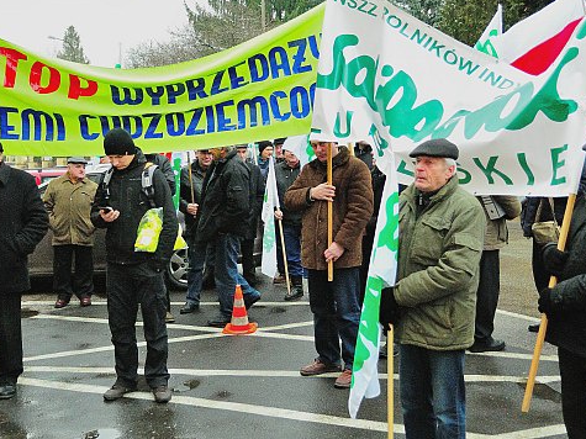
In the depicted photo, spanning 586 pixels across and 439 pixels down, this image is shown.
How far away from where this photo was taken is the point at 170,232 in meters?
5.92

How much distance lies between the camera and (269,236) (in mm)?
9091

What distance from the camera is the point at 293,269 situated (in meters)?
10.1

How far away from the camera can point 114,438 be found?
5.05 meters

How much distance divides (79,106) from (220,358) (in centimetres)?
253

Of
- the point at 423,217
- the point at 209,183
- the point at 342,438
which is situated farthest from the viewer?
the point at 209,183

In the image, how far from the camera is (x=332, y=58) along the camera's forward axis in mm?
4919

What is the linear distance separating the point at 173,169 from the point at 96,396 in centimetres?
454

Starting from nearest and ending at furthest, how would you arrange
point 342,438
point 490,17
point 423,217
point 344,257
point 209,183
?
1. point 423,217
2. point 342,438
3. point 344,257
4. point 209,183
5. point 490,17

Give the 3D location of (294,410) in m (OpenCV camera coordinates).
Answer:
(0.01, 1.36, 5.50)

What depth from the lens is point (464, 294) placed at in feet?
12.9

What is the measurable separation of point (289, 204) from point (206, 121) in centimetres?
95

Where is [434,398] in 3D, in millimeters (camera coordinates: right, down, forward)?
(726, 918, 3909)

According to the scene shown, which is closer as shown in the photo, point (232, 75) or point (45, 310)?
point (232, 75)

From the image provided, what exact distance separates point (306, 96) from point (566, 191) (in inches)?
103

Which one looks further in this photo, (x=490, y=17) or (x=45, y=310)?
(x=490, y=17)

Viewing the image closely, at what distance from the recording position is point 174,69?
626 cm

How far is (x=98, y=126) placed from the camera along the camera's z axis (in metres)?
6.28

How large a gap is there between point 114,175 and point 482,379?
10.9 feet

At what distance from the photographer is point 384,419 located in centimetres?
527

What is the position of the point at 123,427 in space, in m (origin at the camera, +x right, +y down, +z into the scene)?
(-1.15, 1.41, 5.25)

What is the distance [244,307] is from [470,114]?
4122 millimetres

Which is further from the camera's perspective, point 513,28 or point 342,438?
point 513,28
